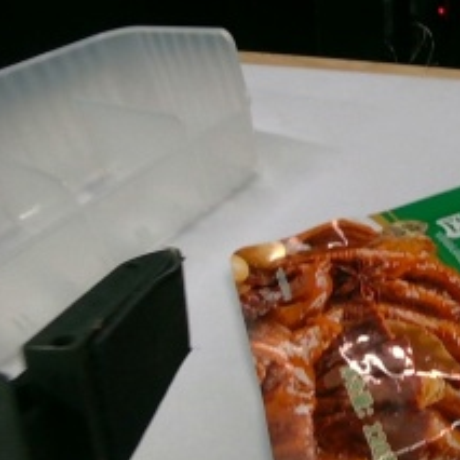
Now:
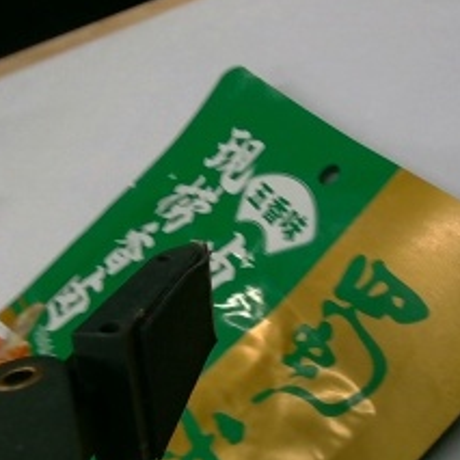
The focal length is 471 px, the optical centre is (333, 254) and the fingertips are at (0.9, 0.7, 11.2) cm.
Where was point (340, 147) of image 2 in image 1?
out of view
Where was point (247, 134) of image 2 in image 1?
out of view
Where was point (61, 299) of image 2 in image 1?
[452, 223]
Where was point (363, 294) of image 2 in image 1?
out of view
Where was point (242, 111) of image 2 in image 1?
out of view
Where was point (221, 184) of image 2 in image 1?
out of view
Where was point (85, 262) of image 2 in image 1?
[459, 208]
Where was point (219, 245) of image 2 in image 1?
out of view
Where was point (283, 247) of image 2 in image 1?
out of view
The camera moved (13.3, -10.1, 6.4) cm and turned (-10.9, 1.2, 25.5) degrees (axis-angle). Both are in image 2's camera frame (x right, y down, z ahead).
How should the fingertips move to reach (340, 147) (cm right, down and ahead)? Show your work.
In image 1: out of view, so can't triangulate
Depth ≈ 15.4 cm
Right of the camera = (x - centre x) × depth / focal length = (340 - 333) × 15.4 / 471 = 0.2 cm
Down from the camera = (y - centre y) × depth / focal length = (147 - 254) × 15.4 / 471 = -3.5 cm
Offset = (right, down, depth) - fingertips = (0.2, -3.5, 15.4) - (0.9, 0.7, 11.2) = (-0.7, -4.2, 4.2) cm
Between the fingers? no
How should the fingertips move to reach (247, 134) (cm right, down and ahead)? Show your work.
In image 1: out of view, so can't triangulate
Depth ≈ 17.9 cm
Right of the camera = (x - centre x) × depth / focal length = (247 - 333) × 17.9 / 471 = -3.3 cm
Down from the camera = (y - centre y) × depth / focal length = (134 - 254) × 17.9 / 471 = -4.6 cm
Offset = (right, down, depth) - fingertips = (-3.3, -4.6, 17.9) - (0.9, 0.7, 11.2) = (-4.2, -5.3, 6.7) cm
Between the fingers? no
